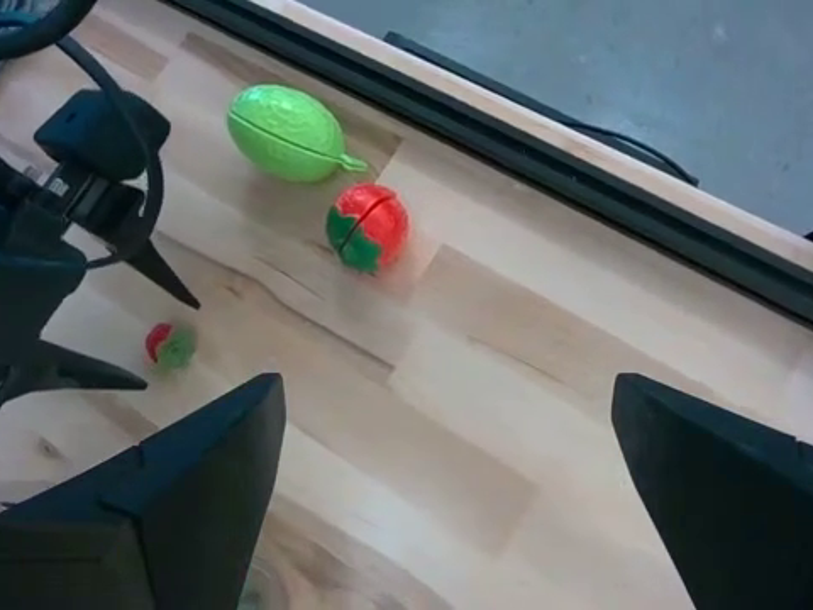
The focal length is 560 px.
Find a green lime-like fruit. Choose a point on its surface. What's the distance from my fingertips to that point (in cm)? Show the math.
Where the fingertips would meet: pixel (466, 397), depth ≈ 10.9 cm
Green lime-like fruit: pixel (285, 129), depth ≈ 29.8 cm
Ahead = object depth − fingertip depth = 29.8 − 10.9 = 18.9 cm
Right of the fingertips ≈ -7.9 cm
Down from the fingertips ≈ -11.2 cm
Distance = √(ahead² + right² + down²) = √(18.9² + (-7.9)² + (-11.2)²) = 23.3 cm
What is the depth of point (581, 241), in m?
0.306
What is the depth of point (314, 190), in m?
0.333
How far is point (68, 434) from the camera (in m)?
0.323
